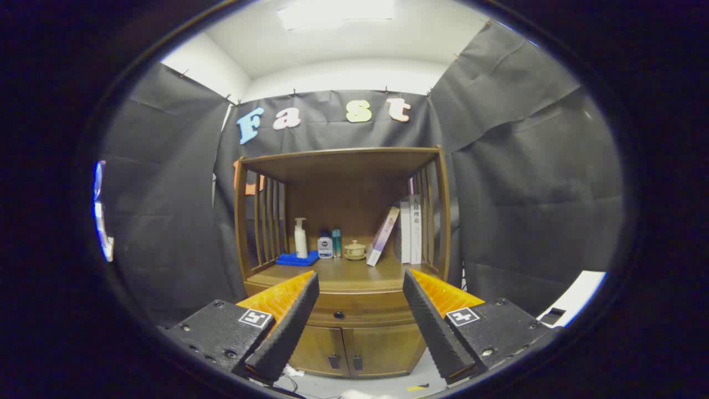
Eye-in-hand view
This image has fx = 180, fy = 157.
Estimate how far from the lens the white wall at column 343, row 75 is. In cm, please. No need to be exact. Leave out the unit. 139
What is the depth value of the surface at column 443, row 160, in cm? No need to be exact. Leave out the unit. 41
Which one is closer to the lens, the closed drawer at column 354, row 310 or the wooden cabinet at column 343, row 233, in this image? closed drawer
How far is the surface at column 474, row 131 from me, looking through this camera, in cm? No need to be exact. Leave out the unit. 81
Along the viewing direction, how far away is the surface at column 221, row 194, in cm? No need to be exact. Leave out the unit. 106
